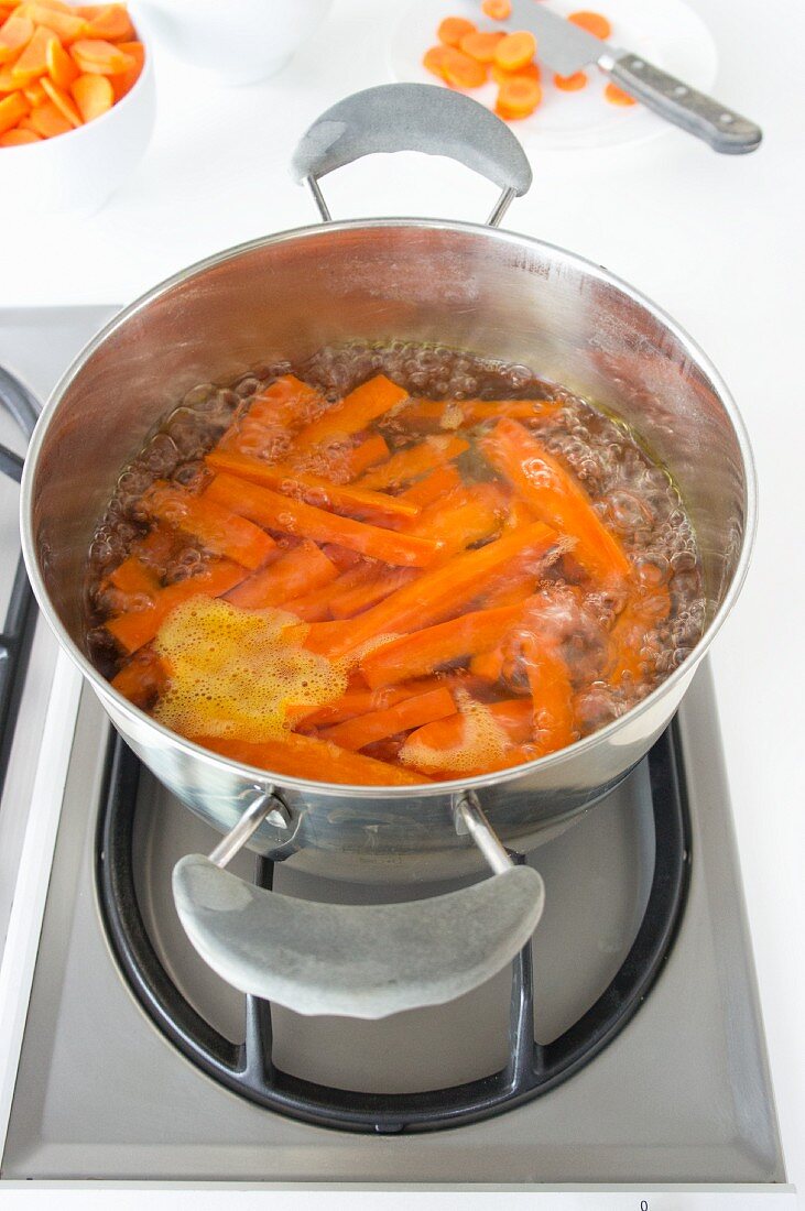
proximity winner the pot rim vs the spot at (264, 487)	The pot rim.
real distance the black burner grate at (392, 1106) to the second pot handle at (355, 934)	12.0 cm.
the carrot stick at (434, 592) depth (from camera)	60.8 cm.
the spot at (31, 61) camera distance	71.8 cm.
farthest of the second pot handle at (355, 934) and the black burner grate at (392, 1106)	The black burner grate.
